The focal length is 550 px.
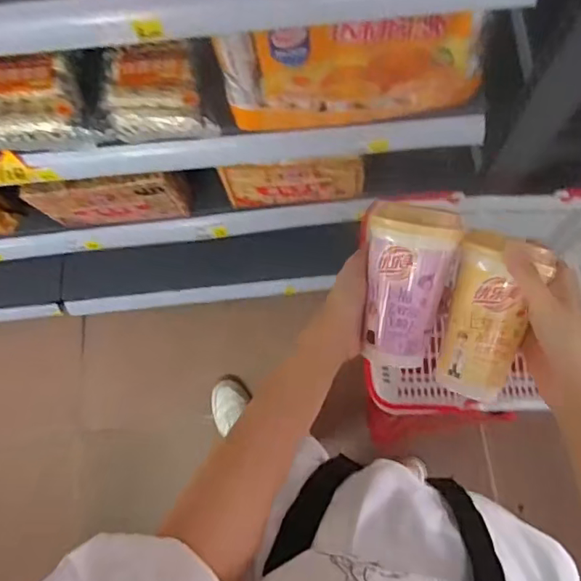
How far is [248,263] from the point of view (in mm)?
1439

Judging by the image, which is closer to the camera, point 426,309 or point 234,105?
point 426,309

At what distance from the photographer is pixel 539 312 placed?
1.357ft

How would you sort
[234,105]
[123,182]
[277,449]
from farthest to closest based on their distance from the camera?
[123,182], [234,105], [277,449]

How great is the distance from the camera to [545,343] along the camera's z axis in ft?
1.34

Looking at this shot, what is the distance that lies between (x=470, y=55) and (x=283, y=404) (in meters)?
0.43

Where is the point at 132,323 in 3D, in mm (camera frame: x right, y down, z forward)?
(-405, 77, 1477)

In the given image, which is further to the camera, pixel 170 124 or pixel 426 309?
pixel 170 124

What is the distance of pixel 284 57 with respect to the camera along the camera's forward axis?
568mm

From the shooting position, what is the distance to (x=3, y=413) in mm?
1575

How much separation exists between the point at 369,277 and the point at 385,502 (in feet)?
0.64

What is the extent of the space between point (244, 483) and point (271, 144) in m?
0.61

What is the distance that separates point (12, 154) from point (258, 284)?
0.83m

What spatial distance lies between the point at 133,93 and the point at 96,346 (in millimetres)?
932

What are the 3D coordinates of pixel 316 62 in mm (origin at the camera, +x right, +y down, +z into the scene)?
(29, -250, 575)

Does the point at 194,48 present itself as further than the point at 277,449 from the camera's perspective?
Yes

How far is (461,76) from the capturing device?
0.60 m

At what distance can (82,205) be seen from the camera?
87.9cm

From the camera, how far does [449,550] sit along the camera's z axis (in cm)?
44.8

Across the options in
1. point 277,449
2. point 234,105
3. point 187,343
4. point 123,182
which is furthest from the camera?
point 187,343

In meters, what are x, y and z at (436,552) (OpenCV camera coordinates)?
(0.117, 0.204, 0.442)

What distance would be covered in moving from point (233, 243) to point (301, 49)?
869mm

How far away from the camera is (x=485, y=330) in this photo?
1.457ft
